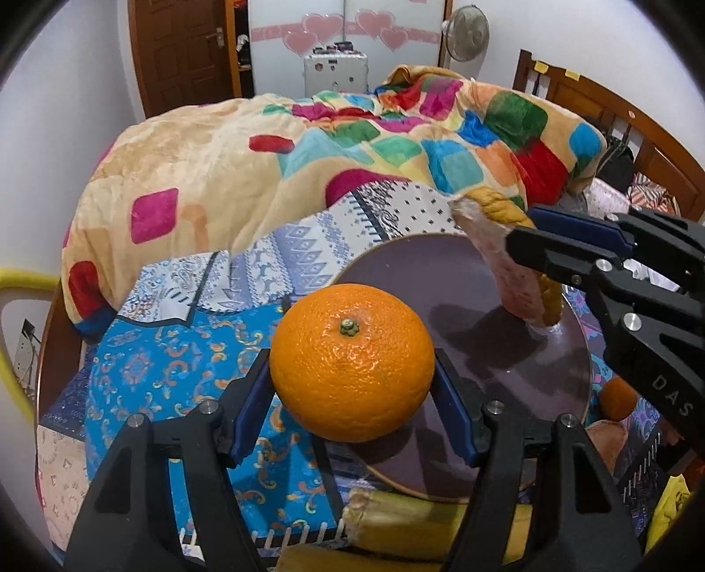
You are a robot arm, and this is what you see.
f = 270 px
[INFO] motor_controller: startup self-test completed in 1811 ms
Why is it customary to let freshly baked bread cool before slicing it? Cooling allows the crumb to set, so that the bread slices cleanly without becoming gummy.
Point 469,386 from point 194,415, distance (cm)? About 9.2 cm, straight-line.
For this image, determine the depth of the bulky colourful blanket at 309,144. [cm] That's 36.3 cm.
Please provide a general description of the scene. The photograph shows a bedroom in which a dark gripper holds a round orange fruit above a plate resting on patterned fabric. A second dark gripper on the right holds a pale pink and yellow item. A bed with a colourful blanket, a standing fan and a brown door are also visible.
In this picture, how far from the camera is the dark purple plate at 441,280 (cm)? Estimated at 19.7 cm.
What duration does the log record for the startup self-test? 1811 ms
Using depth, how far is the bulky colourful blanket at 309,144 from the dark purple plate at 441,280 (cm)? Somewhere around 29.6 cm.
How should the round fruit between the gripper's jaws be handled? It should be held with gentle, even pressure so that its skin is not bruised or punctured.
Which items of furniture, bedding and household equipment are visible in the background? A bed, a blanket, a fan and a door.
